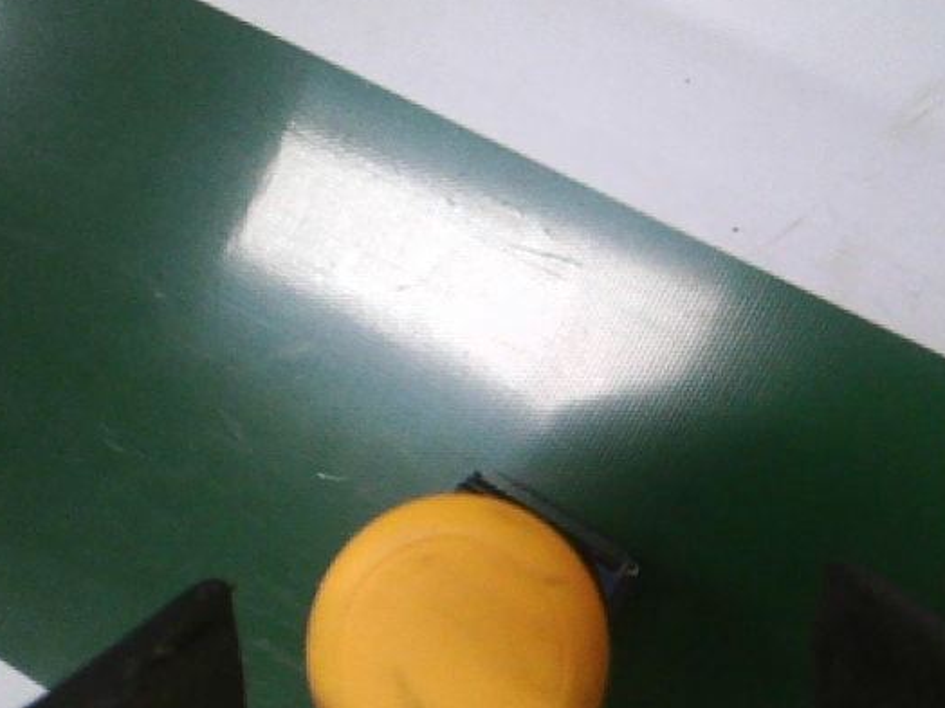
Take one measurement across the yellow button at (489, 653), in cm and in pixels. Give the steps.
Real size: about 3.9 cm
Edge pixels: (307, 653), (606, 653)
Apparent size = 606 - 307 = 299 px
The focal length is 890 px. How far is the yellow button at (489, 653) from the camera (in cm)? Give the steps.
Depth = focal length * real size / apparent size = 890 * 3.9 / 299 = 11.6 cm
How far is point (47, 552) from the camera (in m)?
0.196
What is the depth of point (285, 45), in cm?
19.7
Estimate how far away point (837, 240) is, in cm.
24.7
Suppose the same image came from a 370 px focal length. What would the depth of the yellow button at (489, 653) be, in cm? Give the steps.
Depth = focal length * real size / apparent size = 370 * 3.9 / 299 = 4.8 cm
